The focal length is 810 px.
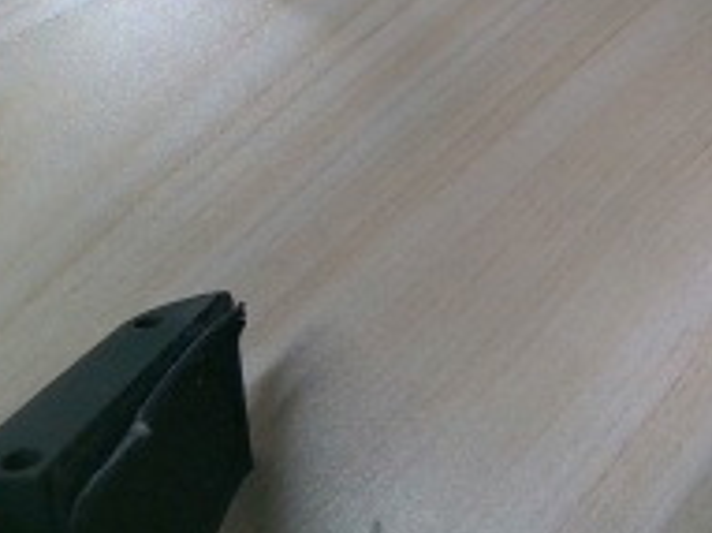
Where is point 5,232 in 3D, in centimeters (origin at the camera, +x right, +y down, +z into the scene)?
(-5.0, -0.5, 12.9)

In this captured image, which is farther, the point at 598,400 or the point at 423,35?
the point at 423,35

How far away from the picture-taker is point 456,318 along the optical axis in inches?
4.37

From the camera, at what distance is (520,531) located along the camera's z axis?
0.096 m

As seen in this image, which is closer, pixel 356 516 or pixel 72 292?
pixel 356 516

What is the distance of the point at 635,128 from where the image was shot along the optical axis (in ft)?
0.402

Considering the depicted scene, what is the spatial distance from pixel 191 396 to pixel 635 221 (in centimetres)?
6.8

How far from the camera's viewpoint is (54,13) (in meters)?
0.150

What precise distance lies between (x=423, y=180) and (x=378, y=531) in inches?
2.04

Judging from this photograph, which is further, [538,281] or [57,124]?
[57,124]

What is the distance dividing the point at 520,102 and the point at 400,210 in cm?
2.8

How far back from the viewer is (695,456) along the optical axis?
0.317 feet

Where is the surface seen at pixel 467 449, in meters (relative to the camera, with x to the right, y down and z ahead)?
(0.014, 0.023, 0.102)

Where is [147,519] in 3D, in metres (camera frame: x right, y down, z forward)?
(-0.018, 0.022, 0.073)

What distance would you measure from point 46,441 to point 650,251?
0.266 feet

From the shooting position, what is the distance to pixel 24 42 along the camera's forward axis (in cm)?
14.8

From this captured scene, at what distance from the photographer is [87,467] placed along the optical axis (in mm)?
67

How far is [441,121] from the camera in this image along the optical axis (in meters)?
0.128

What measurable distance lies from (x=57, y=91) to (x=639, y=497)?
0.110 m

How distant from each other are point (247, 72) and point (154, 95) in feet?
0.050

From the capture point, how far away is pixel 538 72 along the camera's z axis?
0.130 m
